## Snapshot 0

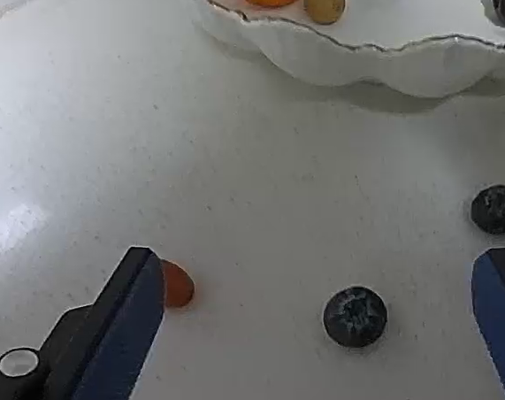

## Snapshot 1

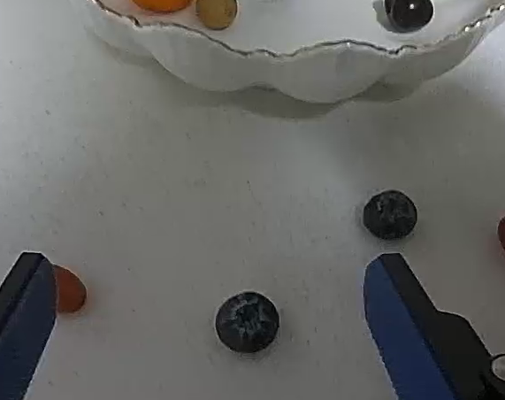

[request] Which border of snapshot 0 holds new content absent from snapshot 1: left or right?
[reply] left
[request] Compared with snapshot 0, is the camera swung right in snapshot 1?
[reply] yes
